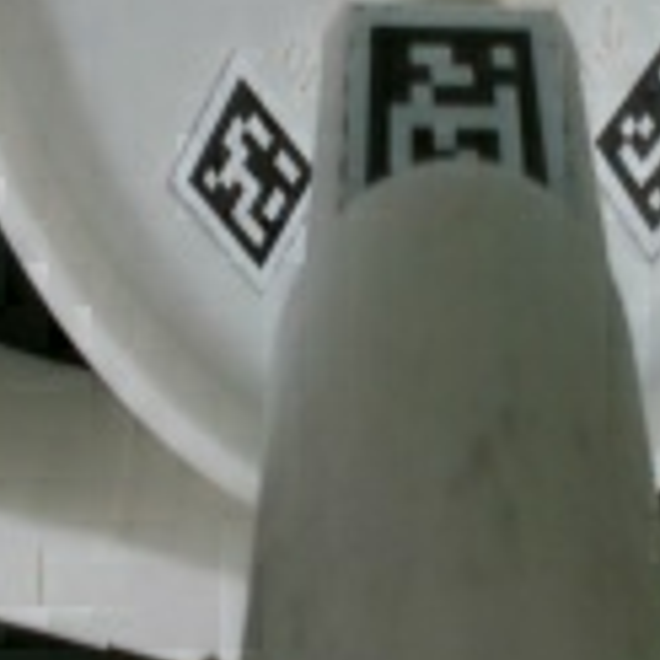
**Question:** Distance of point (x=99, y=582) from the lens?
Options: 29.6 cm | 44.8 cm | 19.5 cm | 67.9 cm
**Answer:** 19.5 cm

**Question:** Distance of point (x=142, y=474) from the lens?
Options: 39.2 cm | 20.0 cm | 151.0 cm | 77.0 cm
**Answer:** 20.0 cm

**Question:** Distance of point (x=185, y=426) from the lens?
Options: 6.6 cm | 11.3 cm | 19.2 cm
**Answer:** 19.2 cm

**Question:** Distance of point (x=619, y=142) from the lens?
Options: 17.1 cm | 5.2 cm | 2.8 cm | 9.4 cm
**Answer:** 17.1 cm

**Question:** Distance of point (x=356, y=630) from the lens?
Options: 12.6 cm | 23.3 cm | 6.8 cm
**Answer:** 6.8 cm

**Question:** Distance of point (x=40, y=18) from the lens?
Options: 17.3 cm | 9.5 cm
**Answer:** 17.3 cm

